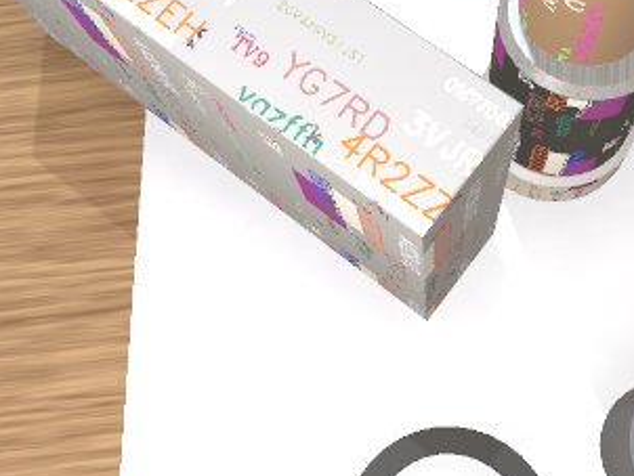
Looking at this photo, is the spot at 343,175 or the spot at 349,407 farther from where the picture was taken? -> spot at 349,407
Give me the depth of the spot at 120,279. Give it in cm. -> 52.0
what depth is the spot at 406,292 at
Give it in cm. -> 45.7
What's the camera's distance to the spot at 500,168? Give it in cm. -> 37.1
